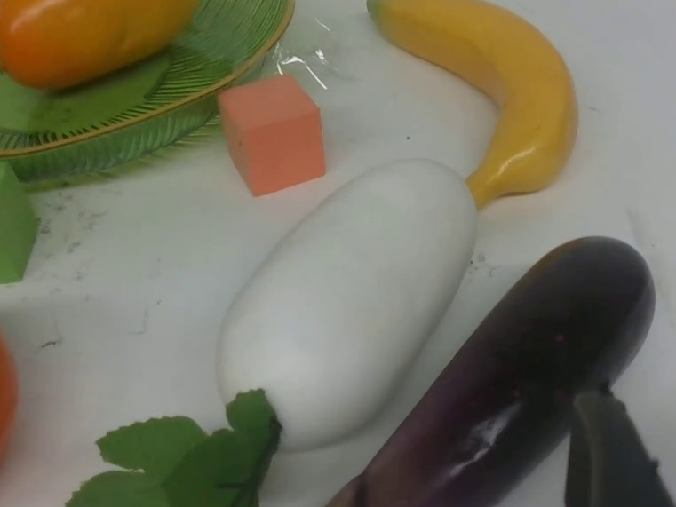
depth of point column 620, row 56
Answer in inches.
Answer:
16.2 inches or so.
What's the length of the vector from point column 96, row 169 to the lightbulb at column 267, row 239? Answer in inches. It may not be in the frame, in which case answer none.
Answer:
none
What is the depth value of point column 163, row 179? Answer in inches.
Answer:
I'd say 14.4 inches.
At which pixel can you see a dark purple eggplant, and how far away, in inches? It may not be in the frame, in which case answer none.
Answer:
column 498, row 402, 8.7 inches
